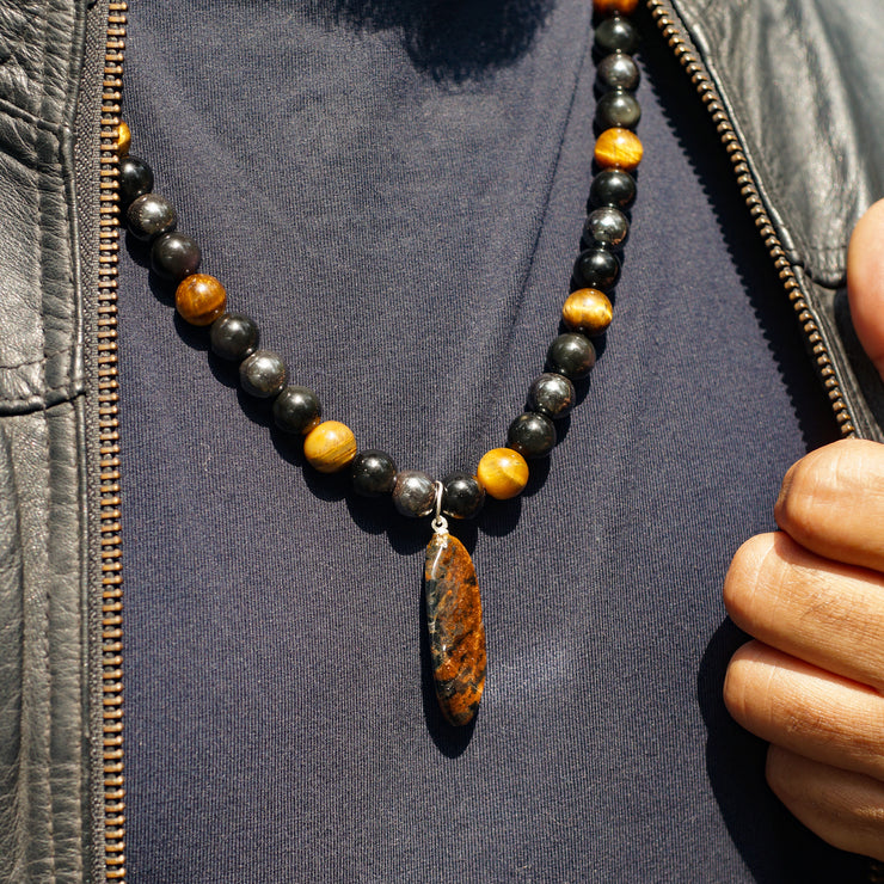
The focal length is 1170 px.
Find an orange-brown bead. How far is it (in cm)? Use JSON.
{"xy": [503, 473], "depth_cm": 23.8}
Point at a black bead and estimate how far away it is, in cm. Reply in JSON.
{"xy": [571, 356], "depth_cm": 24.6}
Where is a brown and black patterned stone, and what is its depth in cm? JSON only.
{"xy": [455, 627], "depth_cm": 22.4}
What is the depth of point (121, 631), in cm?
21.2
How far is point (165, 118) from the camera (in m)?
0.238
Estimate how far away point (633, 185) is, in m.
0.263
